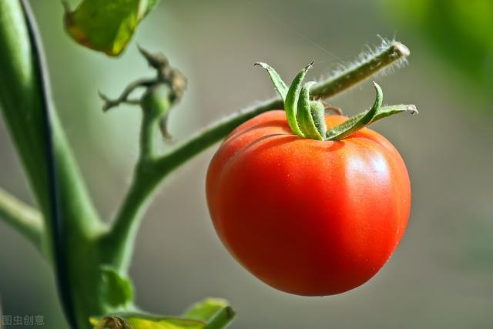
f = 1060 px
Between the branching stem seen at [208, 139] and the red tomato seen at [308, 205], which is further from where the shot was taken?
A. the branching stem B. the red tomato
A

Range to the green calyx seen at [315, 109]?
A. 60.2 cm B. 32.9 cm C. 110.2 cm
B

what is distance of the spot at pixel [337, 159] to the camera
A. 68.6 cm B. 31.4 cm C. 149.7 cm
B

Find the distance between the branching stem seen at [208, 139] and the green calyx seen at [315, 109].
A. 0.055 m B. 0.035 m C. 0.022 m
A

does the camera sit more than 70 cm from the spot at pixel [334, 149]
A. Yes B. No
B

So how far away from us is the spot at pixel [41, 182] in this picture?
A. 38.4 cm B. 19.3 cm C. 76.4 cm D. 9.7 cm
A

